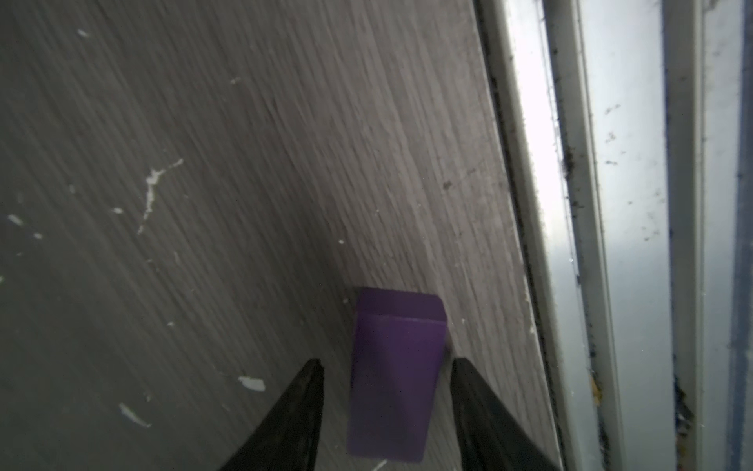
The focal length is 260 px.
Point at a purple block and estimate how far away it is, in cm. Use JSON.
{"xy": [401, 321], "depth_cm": 8.2}
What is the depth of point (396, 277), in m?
0.09
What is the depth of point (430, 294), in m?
0.10
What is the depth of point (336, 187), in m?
0.09
